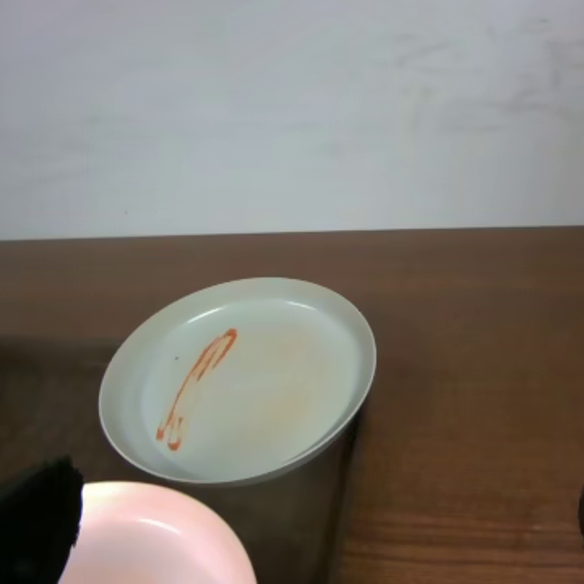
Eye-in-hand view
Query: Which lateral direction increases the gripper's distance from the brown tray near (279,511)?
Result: right
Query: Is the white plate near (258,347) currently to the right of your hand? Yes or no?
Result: no
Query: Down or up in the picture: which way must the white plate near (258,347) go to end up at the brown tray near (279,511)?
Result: down
